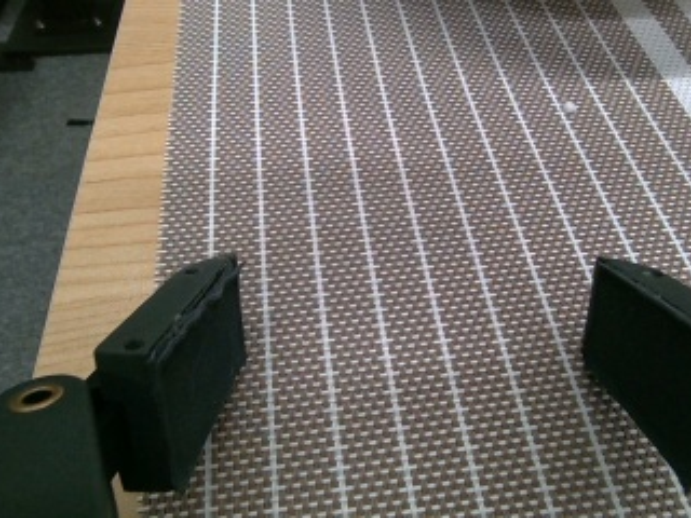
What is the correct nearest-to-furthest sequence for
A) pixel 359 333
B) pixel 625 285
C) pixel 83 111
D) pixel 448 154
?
pixel 625 285 < pixel 359 333 < pixel 448 154 < pixel 83 111

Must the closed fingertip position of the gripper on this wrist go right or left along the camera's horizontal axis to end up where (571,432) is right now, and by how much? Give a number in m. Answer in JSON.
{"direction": "right", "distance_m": 0.029}

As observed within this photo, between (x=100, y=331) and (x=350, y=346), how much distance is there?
0.183 feet

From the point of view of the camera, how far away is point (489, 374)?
0.321 feet

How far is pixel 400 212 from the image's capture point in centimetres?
12.0

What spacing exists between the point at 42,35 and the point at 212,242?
4.514 feet

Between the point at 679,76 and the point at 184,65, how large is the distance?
156 mm

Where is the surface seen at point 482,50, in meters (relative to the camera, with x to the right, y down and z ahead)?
(0.045, -0.068, 0.149)

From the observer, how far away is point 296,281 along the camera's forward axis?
11.1 cm

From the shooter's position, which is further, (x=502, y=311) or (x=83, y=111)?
(x=83, y=111)

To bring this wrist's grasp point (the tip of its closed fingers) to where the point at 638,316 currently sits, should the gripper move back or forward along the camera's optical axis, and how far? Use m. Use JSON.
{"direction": "back", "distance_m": 0.039}

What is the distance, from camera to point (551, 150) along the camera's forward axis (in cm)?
12.8

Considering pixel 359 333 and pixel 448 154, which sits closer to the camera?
pixel 359 333

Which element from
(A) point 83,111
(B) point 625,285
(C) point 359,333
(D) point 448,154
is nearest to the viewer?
(B) point 625,285

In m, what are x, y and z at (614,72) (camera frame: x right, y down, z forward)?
(0.085, -0.059, 0.142)

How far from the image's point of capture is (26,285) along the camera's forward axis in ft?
2.80

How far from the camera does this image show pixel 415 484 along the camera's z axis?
89mm

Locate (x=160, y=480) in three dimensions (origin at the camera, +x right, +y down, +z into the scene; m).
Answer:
(-0.025, 0.030, 0.065)

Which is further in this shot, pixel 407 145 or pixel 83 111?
pixel 83 111

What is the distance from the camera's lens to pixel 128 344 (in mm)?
64

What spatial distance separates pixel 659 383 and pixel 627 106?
9.9 cm

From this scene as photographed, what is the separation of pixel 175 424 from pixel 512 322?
7.2 cm

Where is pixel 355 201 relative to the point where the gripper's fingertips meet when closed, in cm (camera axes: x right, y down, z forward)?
(-1.4, -2.2, 0.9)

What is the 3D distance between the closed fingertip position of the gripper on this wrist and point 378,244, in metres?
0.01

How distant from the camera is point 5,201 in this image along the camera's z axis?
94.9cm

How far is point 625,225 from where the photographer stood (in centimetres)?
11.4
